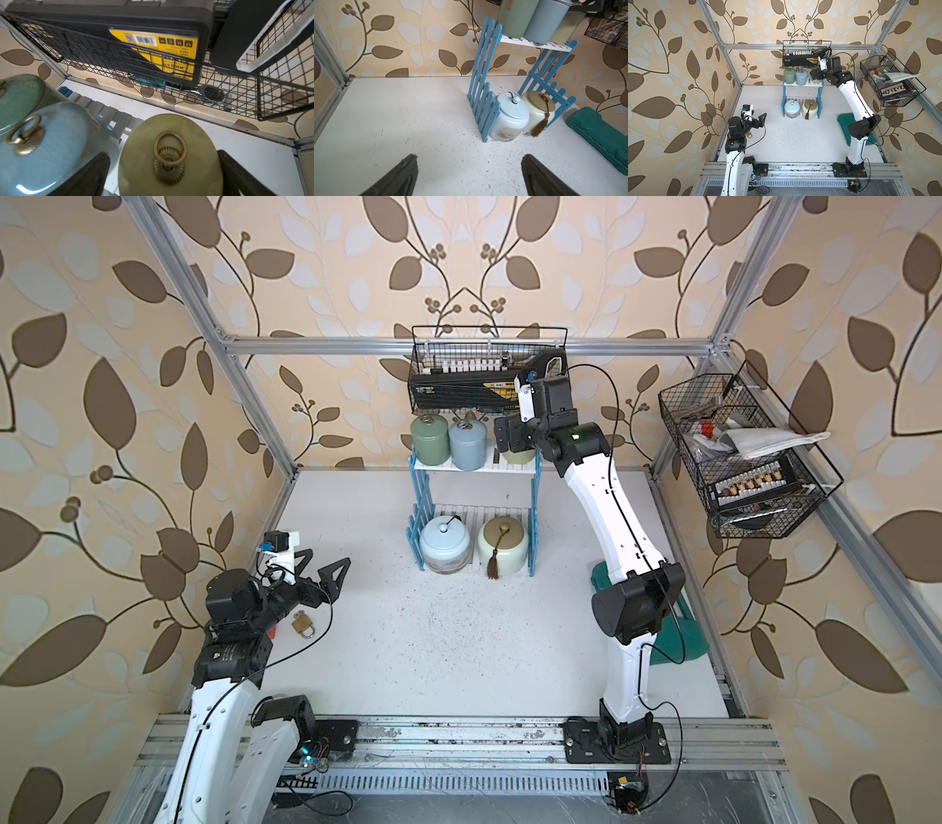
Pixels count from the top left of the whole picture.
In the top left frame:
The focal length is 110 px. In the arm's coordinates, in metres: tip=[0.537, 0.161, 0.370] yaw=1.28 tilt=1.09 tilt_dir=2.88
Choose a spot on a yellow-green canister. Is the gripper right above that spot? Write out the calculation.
Yellow-green canister: at (169, 153)
Spot straight below the gripper: (160, 158)
Gap right in the picture ≈ 0.007 m
Gap up in the picture ≈ -0.001 m
Picture right, in the arm's axes = (cos(yaw), sin(yaw)) = (cos(1.28), sin(1.28)) = (0.287, 0.958)
Picture up, in the arm's axes = (-sin(yaw), cos(yaw)) = (-0.958, 0.287)
Move = gap right × picture right + gap up × picture up = 0.007 × (0.287, 0.958) + (-0.001) × (-0.958, 0.287) = (0.003, 0.006) m
Target = tip + move = (0.537, 0.161) + (0.003, 0.006) = (0.540, 0.167) m
Length of the move = √(0.003² + 0.006²) = 0.007 m
Lined up (within 0.02 m)? 0.007 < 0.02, so yes
